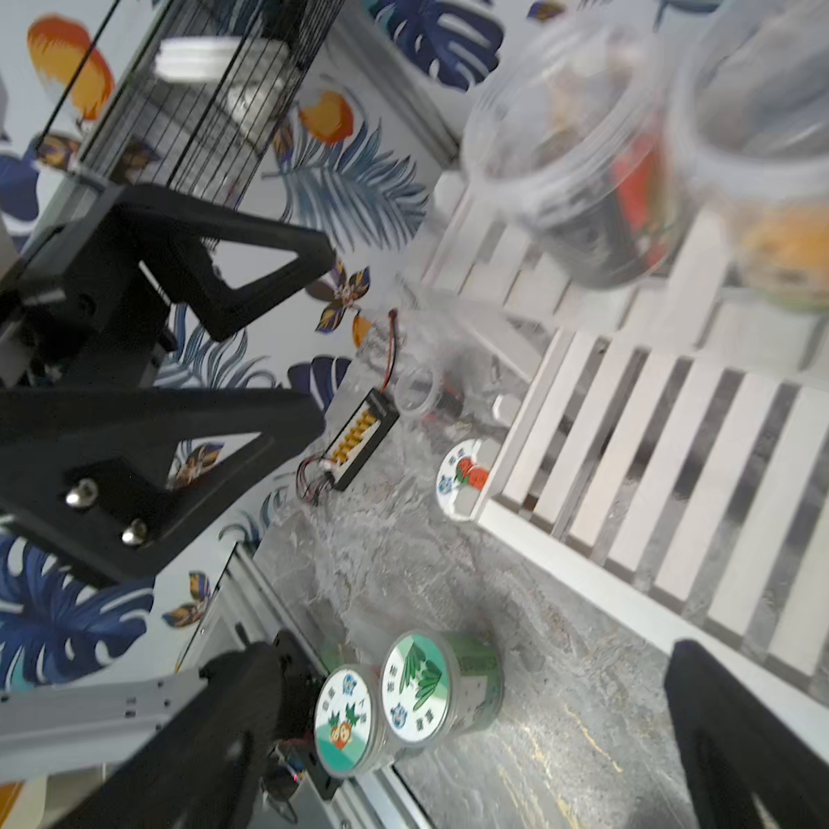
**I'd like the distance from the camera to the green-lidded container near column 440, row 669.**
39.4 centimeters from the camera.

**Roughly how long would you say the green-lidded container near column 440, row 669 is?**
Around 11.2 centimeters, longest side.

